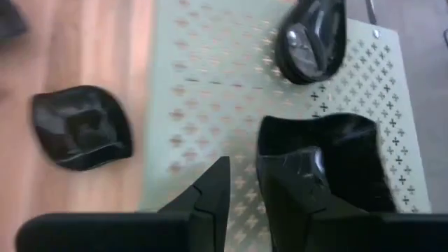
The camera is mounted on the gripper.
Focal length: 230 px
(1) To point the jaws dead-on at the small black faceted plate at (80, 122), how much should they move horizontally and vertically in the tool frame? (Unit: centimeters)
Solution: Left 16 cm, down 2 cm.
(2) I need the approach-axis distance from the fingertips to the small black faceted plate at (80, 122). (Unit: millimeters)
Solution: 127 mm.
